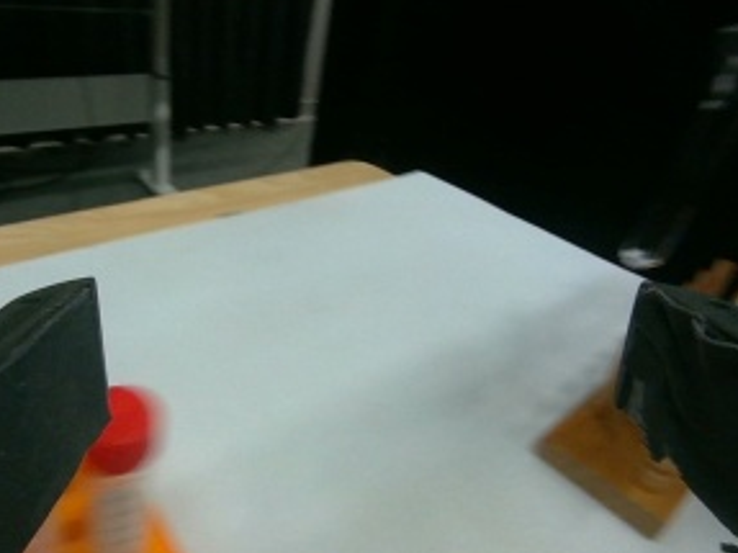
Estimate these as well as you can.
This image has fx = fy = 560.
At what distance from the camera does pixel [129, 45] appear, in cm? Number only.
189
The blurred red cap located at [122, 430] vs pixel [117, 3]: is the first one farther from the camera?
nope
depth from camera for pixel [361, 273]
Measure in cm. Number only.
45
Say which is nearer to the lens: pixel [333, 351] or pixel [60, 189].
pixel [333, 351]
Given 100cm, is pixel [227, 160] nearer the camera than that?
nope
